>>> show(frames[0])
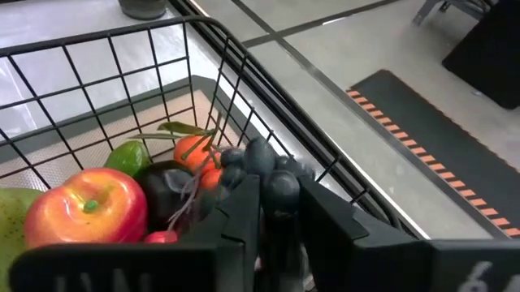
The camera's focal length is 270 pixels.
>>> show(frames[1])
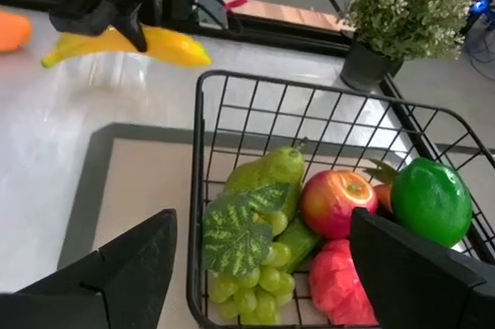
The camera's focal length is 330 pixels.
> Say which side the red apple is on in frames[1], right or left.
right
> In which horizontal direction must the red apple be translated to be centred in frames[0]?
right
